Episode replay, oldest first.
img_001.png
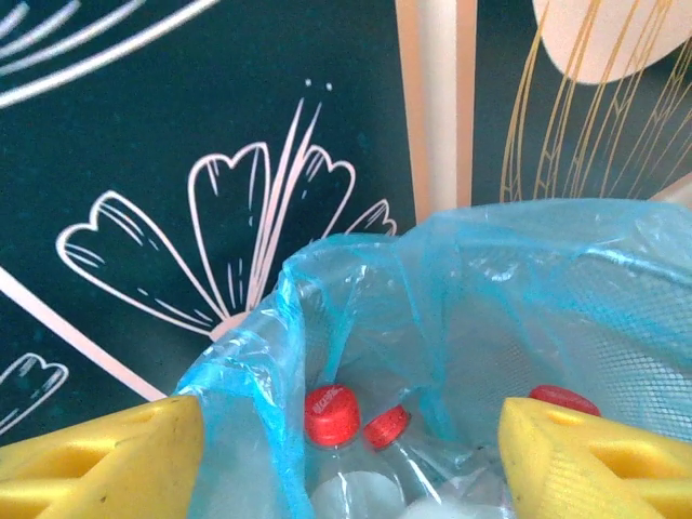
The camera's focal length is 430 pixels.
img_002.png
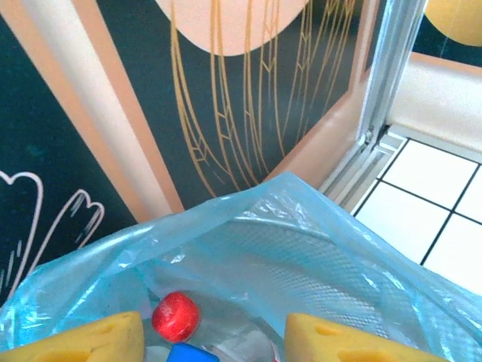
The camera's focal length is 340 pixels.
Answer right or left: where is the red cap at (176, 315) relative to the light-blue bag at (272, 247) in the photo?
Left.
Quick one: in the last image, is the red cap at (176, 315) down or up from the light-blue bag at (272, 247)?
Down.
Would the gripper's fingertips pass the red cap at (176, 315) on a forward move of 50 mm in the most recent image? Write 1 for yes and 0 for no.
0
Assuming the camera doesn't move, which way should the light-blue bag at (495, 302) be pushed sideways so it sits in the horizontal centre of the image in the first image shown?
Left.
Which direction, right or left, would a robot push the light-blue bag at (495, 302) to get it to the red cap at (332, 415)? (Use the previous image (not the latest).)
Left.
